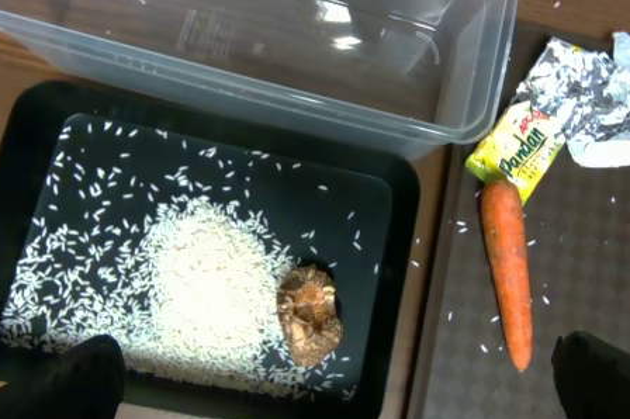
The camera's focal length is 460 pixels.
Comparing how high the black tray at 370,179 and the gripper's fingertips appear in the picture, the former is higher.
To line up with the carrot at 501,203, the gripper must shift right.
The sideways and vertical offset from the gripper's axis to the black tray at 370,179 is 0.022m right and 0.067m down.
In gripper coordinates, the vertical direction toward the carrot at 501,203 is down.
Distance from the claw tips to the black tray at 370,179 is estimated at 0.253m.
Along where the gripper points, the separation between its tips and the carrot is 0.216m.
